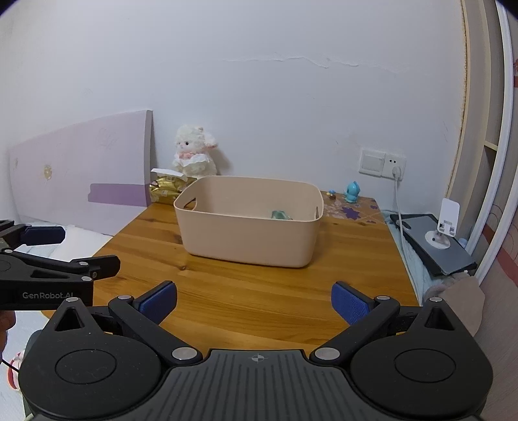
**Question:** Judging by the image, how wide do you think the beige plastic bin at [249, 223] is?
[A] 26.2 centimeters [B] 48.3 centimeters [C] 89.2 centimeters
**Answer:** A

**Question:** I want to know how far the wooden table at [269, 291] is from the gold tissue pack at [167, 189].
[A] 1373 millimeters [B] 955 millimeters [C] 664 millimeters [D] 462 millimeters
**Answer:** D

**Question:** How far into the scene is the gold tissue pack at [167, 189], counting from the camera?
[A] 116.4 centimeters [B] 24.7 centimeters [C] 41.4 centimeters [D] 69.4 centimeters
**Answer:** D

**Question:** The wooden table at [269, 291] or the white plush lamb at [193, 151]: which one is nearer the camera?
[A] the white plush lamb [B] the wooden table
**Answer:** B

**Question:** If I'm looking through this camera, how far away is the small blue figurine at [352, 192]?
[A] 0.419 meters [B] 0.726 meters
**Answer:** B

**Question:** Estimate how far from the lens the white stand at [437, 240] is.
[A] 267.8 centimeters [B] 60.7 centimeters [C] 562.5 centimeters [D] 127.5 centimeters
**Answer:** B

